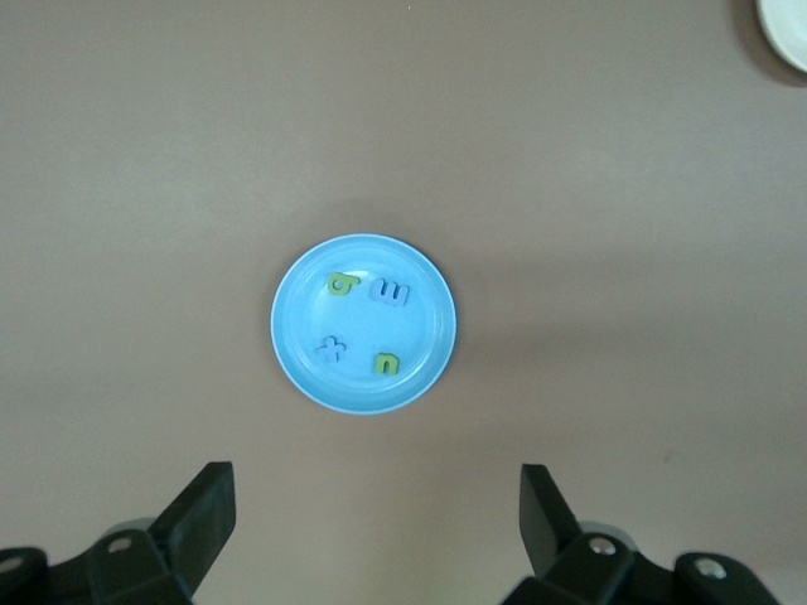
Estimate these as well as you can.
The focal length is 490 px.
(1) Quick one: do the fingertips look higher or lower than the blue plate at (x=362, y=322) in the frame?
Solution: lower
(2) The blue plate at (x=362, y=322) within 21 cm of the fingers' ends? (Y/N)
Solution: N
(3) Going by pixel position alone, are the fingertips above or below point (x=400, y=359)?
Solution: below
